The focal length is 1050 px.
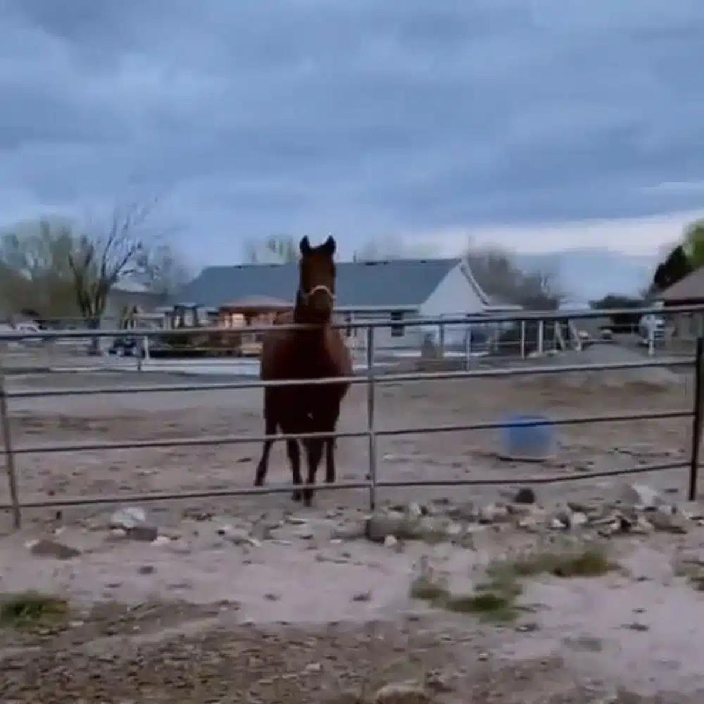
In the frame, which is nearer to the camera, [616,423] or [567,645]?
[567,645]

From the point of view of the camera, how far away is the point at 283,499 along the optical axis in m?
6.07

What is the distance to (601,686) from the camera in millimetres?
2986

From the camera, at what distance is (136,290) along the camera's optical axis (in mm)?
52312

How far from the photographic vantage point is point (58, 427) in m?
11.5

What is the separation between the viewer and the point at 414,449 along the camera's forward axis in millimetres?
8703

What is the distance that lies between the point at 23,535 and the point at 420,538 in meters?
1.91

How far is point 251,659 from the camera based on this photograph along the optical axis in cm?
321

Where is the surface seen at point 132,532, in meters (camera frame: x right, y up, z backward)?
(-1.04, -0.86, -4.95)

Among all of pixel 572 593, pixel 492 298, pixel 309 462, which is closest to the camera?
pixel 572 593

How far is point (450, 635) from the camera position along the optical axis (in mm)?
3434

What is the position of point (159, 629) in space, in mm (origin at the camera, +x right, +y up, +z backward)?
(-653, -939, -3549)

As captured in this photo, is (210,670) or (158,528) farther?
(158,528)

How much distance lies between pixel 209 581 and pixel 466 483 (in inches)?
71.9

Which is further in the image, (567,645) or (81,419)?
(81,419)

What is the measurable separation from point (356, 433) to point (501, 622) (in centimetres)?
206

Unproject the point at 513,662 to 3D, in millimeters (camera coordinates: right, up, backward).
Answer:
(489, -941, -3180)

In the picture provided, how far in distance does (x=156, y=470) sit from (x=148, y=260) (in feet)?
144

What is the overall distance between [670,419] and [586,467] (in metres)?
3.97

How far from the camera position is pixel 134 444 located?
5.32 meters

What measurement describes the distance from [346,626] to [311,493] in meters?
2.43

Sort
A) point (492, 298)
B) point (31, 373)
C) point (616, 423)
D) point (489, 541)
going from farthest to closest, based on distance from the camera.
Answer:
1. point (492, 298)
2. point (31, 373)
3. point (616, 423)
4. point (489, 541)

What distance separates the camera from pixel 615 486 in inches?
249
